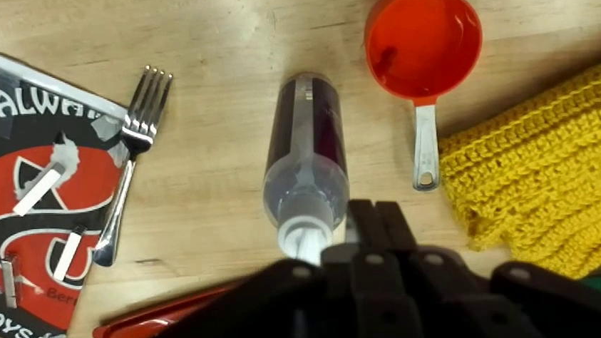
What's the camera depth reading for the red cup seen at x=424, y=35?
Approximately 371 millimetres.

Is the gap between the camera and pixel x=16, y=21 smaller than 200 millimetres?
Nope.

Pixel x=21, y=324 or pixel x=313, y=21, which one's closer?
Pixel x=313, y=21.

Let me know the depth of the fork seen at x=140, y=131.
Approximately 408 millimetres.

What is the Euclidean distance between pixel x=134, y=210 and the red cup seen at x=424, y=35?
Approximately 280 millimetres.

